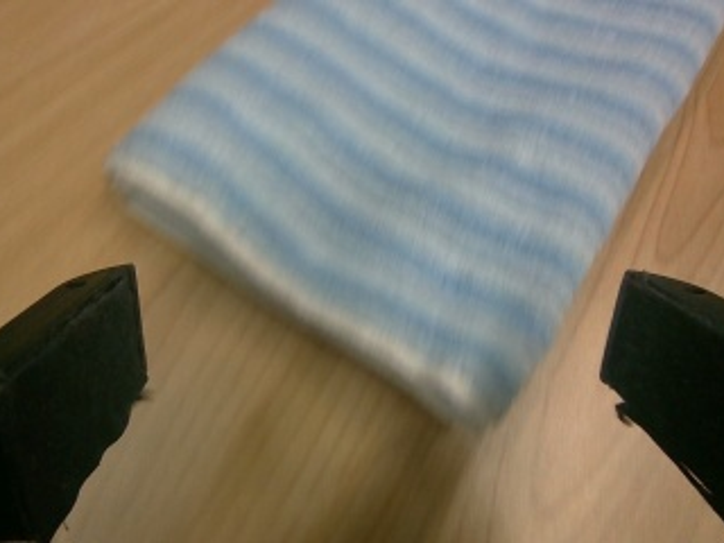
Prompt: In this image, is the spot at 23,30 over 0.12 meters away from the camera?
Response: yep

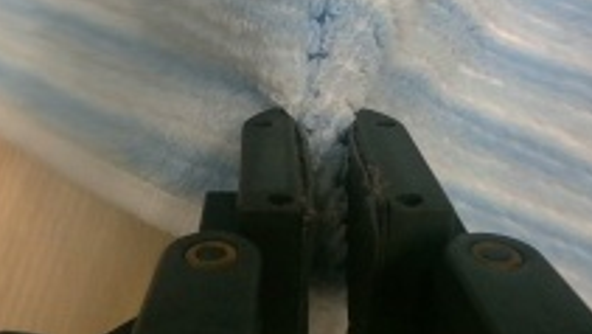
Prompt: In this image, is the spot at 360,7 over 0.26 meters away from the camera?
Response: nope

